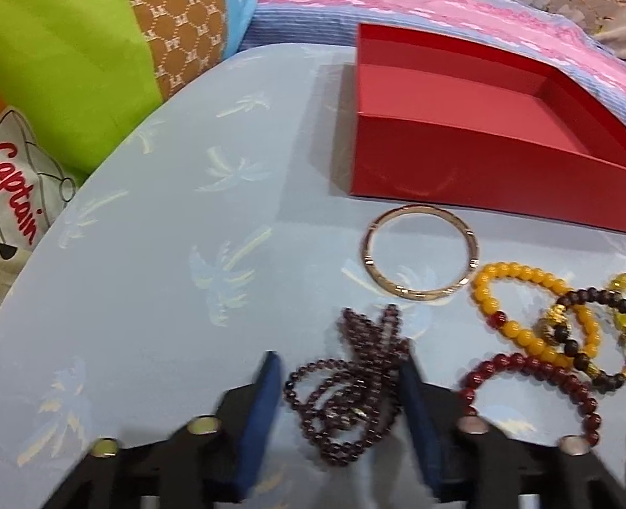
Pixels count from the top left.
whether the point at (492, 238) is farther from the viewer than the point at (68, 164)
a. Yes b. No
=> b
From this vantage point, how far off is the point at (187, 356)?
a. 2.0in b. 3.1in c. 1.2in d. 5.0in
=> d
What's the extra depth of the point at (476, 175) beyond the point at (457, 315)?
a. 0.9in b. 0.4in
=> a
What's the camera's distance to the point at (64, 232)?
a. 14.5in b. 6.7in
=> b
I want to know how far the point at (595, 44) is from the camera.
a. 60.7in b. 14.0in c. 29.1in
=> c
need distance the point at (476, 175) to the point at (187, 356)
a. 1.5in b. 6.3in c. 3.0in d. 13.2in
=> b
